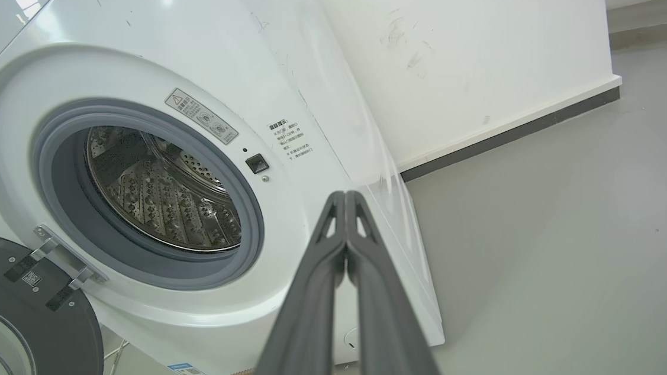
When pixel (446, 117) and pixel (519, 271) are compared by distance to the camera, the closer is pixel (519, 271).
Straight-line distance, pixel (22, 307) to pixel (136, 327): 7.6 inches.
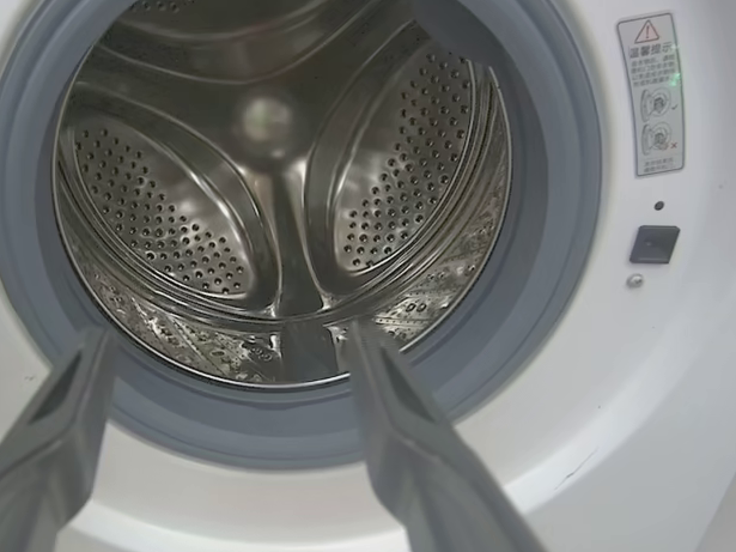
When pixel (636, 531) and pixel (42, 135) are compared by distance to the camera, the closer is pixel (42, 135).
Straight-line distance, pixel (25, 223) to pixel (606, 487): 15.9 inches.
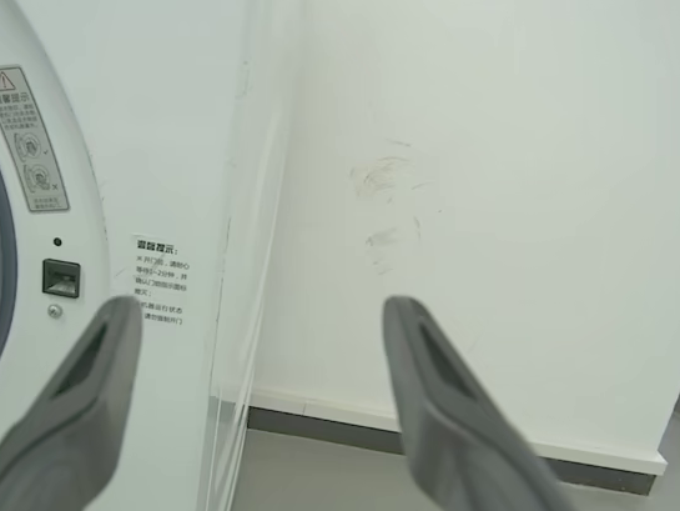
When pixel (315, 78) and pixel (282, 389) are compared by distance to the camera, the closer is pixel (315, 78).
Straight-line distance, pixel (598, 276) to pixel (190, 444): 30.8 inches.
